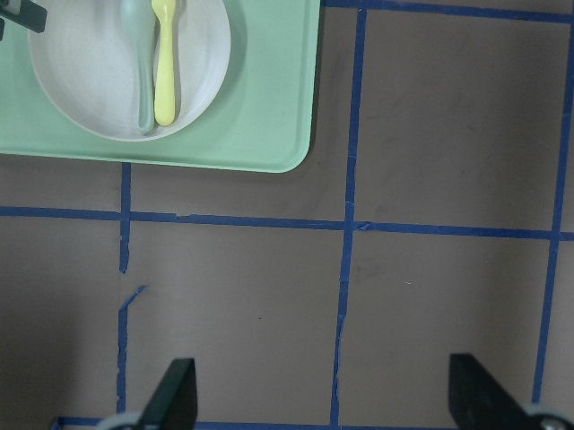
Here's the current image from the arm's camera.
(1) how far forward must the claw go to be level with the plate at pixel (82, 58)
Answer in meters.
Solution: 0.290 m ahead.
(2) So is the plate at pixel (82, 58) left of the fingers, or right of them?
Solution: Easy: left.
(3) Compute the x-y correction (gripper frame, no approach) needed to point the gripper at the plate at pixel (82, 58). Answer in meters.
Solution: Shift 0.229 m left and 0.193 m up.
